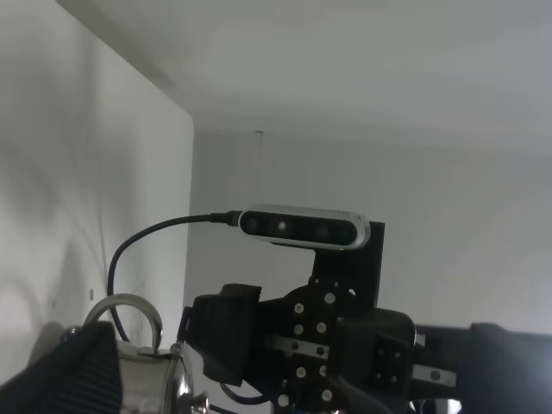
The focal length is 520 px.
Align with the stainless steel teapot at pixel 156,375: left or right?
Left, no doubt.

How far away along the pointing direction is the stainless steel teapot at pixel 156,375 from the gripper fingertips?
17.8 centimeters along the approach axis.

